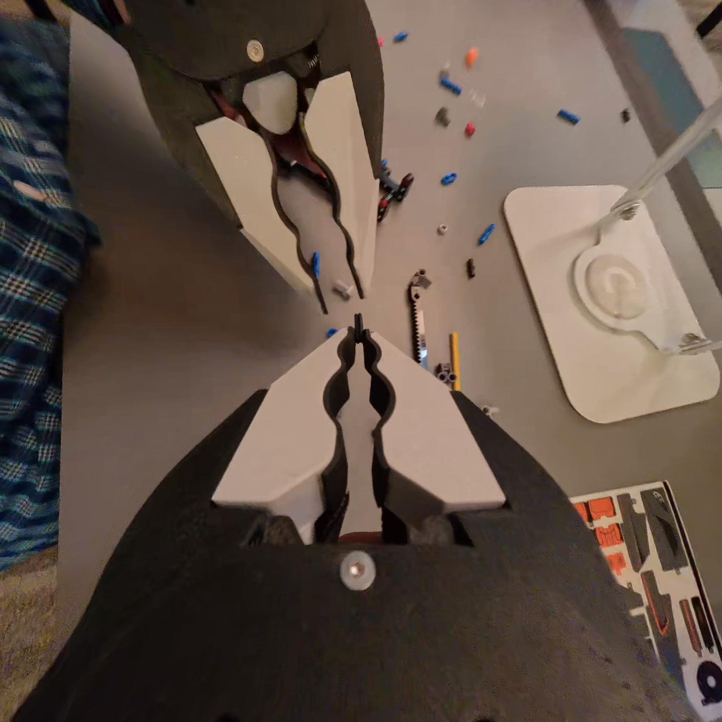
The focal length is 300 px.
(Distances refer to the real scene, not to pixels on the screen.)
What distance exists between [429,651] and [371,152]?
6.60 inches

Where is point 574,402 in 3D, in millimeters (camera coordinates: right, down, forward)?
(173, 33, 246)

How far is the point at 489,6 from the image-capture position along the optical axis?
1.188ft

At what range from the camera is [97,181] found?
223 mm

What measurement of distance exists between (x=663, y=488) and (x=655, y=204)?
29.3 centimetres

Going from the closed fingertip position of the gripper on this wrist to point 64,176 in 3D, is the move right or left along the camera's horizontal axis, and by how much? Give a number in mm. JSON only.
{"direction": "left", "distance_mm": 169}

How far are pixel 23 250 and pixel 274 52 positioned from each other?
5.77 inches

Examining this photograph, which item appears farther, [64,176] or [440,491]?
[64,176]

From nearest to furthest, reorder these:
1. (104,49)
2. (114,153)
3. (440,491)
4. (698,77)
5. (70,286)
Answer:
(440,491) → (70,286) → (114,153) → (104,49) → (698,77)

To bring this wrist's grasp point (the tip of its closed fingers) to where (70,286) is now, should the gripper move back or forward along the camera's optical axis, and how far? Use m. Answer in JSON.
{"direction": "forward", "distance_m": 0.020}

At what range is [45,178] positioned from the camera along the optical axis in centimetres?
16.0

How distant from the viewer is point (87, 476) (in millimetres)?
178

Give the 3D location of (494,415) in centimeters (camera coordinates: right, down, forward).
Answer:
(10.3, 4.2, 23.4)

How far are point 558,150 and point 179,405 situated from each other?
0.431 m

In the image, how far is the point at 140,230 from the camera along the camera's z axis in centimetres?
22.0

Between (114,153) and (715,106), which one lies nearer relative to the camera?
(715,106)

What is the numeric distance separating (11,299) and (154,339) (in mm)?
66

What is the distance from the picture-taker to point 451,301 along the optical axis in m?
0.253

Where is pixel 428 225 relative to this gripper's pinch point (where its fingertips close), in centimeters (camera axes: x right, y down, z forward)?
(5.9, -10.5, 11.5)

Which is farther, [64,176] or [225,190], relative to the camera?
[64,176]

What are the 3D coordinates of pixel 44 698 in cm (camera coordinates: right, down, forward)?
(-4.2, 4.5, 4.0)

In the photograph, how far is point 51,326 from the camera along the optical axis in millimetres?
171

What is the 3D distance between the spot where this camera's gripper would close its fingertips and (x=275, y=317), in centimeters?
9.6

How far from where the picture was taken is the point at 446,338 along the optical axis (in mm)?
243

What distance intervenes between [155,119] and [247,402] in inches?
4.84

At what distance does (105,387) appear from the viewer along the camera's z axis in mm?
191

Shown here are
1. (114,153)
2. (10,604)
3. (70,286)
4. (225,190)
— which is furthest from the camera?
(10,604)
